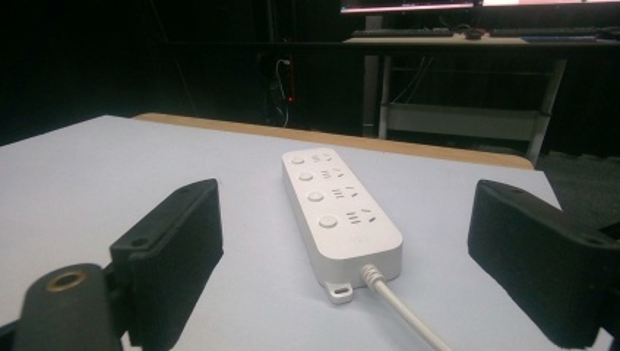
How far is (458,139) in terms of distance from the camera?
2.257m

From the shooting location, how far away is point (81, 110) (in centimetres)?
122.4

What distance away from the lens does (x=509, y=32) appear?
128.9cm

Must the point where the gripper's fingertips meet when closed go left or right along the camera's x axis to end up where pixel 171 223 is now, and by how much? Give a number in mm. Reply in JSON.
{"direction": "left", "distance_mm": 39}

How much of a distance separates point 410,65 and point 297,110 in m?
0.836

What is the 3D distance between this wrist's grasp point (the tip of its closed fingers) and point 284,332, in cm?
13.8

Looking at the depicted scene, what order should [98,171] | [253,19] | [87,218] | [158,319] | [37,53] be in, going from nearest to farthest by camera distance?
[158,319], [87,218], [98,171], [37,53], [253,19]

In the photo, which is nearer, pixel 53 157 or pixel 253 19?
pixel 53 157

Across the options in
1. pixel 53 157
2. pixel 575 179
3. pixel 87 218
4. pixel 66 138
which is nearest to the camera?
pixel 87 218

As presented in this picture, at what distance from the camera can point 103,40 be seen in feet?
4.087

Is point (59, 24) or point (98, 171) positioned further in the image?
point (59, 24)

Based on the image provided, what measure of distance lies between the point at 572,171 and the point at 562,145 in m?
0.208

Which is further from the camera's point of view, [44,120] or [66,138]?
[44,120]

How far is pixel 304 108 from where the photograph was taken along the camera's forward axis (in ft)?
7.964

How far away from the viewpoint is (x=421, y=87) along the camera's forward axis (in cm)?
212.5

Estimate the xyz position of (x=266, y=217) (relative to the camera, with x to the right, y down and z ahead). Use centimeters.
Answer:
(-4.4, 4.4, 32.9)

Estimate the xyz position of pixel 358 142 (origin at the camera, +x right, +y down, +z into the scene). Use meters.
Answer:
(0.084, -0.055, 0.540)

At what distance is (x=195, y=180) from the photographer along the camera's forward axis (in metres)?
0.408

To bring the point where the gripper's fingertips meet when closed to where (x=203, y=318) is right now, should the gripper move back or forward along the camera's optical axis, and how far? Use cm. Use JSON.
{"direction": "forward", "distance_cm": 10.6}

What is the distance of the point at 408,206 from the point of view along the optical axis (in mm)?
341

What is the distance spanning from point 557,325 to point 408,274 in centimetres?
19.1

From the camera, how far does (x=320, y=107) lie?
240.1 cm

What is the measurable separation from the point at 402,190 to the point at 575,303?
0.311 metres

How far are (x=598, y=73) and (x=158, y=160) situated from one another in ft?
7.911

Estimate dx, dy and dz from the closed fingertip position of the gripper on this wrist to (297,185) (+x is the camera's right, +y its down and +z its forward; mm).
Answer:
(-21, 4, 217)

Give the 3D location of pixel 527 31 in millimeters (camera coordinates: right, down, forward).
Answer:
(890, -588, 1290)

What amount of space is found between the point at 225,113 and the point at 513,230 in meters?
1.807
